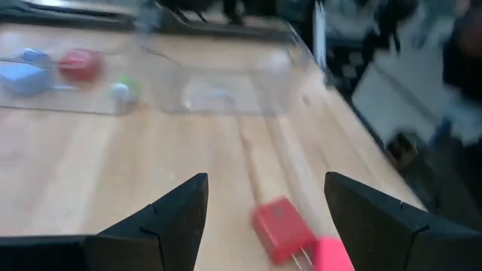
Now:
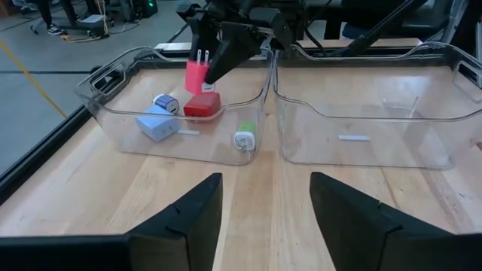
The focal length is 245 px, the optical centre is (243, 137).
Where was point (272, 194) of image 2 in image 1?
[144, 136]
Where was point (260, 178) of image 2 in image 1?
[136, 124]
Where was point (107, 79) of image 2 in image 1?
out of view
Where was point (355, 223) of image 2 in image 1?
on the gripper
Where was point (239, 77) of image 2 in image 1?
[124, 40]
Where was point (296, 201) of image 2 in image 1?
[165, 140]
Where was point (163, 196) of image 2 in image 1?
[32, 143]
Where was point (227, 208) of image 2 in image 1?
[102, 148]
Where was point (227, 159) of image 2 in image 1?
[105, 111]
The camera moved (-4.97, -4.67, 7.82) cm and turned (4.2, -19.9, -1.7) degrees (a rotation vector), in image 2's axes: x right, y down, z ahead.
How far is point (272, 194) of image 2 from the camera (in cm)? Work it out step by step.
Match in image 1: (144, 136)
Lens distortion: small
Without the rotation = (144, 136) rotated by (-4.2, 19.9, 1.7) degrees = (234, 152)
Disparity in y = 152 - 194 = -42 px
Pixels from centre = 152 - 137 = 15 px
Depth = (focal length * move down - pixels from centre * move ahead) / disparity = (245 * (-4.67) - 15 * 7.82) / (-42) = (-1144.15 - 117.3) / (-42) = -1261.45 / (-42) = 30.0 cm
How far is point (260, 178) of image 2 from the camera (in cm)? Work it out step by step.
Match in image 1: (136, 124)
Lens distortion: small
Without the rotation = (136, 124) rotated by (-4.2, 19.9, 1.7) degrees = (227, 141)
Disparity in y = 141 - 178 = -37 px
Pixels from centre = 141 - 137 = 4 px
Depth = (focal length * move down - pixels from centre * move ahead) / disparity = (245 * (-4.67) - 4 * 7.82) / (-37) = (-1144.15 - 31.28) / (-37) = -1175.43 / (-37) = 31.8 cm
